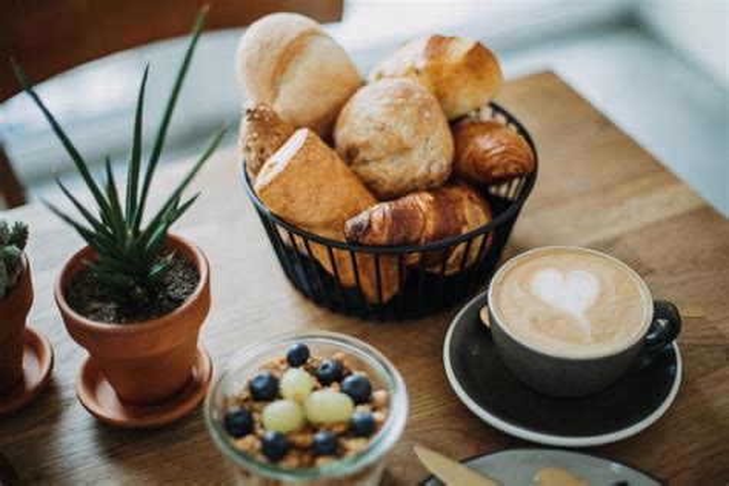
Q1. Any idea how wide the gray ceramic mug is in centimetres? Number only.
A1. 9.4

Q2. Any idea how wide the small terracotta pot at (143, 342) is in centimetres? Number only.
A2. 10.9

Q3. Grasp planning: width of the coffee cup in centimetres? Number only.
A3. 10.0

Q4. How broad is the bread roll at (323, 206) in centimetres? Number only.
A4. 6.8

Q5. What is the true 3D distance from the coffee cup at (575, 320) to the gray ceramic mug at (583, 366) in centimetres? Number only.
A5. 3.4

